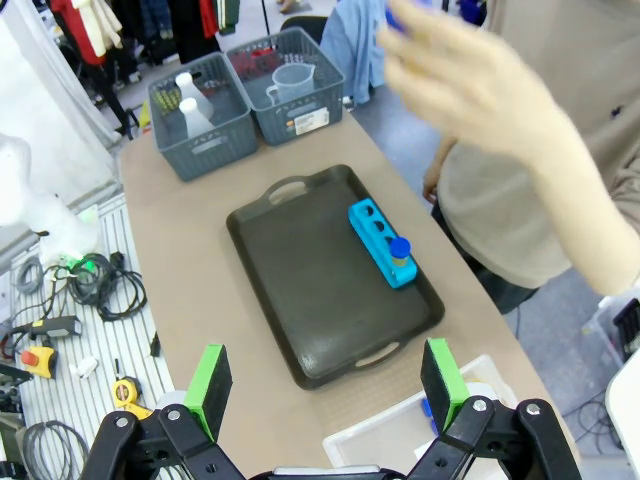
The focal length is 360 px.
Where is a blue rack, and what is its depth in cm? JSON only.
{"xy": [376, 234], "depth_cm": 64.3}
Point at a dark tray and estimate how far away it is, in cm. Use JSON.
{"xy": [334, 312], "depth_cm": 64.3}
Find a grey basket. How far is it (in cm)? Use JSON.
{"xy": [254, 60], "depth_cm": 91.8}
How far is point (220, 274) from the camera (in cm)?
70.2
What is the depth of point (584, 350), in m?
1.347
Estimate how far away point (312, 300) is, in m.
0.656
